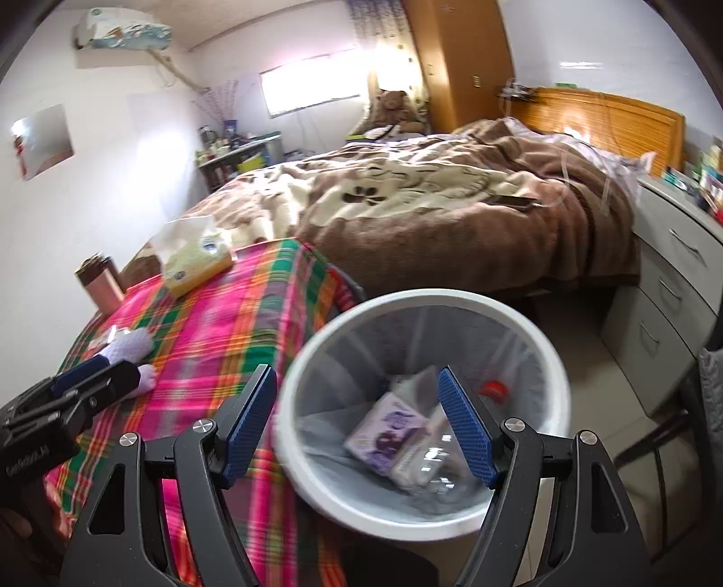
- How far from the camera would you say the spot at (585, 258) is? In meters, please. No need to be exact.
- 0.52 meters
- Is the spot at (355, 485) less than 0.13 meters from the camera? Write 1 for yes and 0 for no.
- 0
